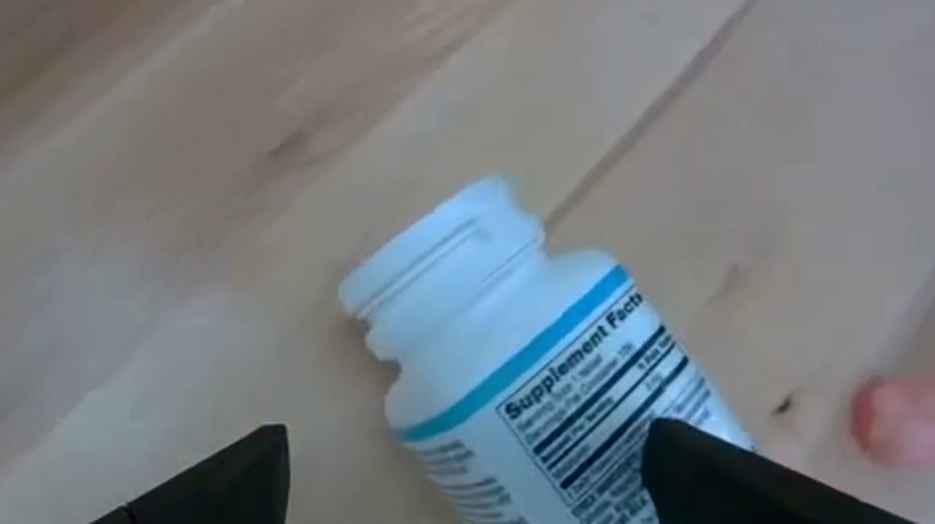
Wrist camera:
I'm trying to aim at the bottle near (525, 337) — tell me the sideways and up/down shift. In m, please. A rough figure will do. Answer: 0.01 m right and 0.02 m up.
